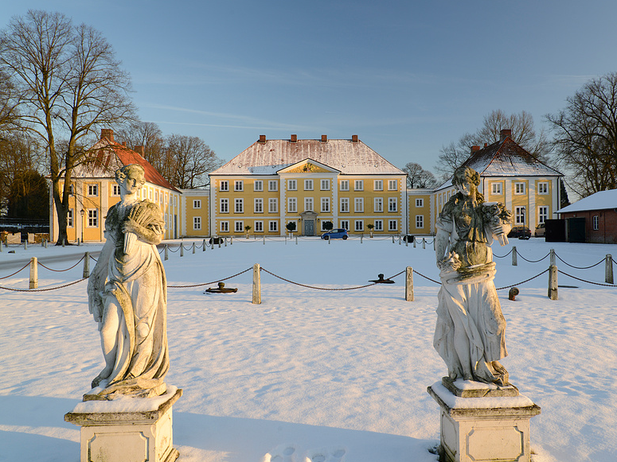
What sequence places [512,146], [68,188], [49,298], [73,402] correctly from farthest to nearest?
1. [512,146]
2. [68,188]
3. [49,298]
4. [73,402]

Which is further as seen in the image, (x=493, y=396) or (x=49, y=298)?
(x=49, y=298)

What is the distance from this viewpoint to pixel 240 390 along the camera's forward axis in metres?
4.42

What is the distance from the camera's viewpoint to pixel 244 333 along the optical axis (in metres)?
6.71

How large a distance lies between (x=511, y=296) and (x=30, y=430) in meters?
9.07

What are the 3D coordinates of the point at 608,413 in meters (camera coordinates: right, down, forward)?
(2.89, 1.76, 3.67)

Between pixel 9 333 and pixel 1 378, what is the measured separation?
2448mm

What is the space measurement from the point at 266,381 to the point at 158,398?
6.11 ft

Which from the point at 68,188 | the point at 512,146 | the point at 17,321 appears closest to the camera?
the point at 17,321

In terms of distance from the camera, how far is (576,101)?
37359 millimetres

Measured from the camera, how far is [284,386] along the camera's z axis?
4.49m

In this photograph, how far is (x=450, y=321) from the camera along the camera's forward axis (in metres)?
3.03

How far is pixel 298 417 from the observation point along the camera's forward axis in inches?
148

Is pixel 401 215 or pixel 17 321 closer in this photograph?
pixel 17 321

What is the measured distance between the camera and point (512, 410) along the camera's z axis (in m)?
2.80

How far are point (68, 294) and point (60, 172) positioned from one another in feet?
78.1

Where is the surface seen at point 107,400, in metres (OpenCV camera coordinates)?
(-1.46, 1.24, 2.95)

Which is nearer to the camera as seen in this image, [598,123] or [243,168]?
[598,123]

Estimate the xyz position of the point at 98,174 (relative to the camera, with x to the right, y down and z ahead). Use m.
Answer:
(-22.60, -6.11, 43.58)

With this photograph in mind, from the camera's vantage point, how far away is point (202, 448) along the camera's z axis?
10.9 feet

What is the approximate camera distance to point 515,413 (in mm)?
2806

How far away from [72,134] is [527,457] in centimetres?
3428

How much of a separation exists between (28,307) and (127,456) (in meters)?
7.86
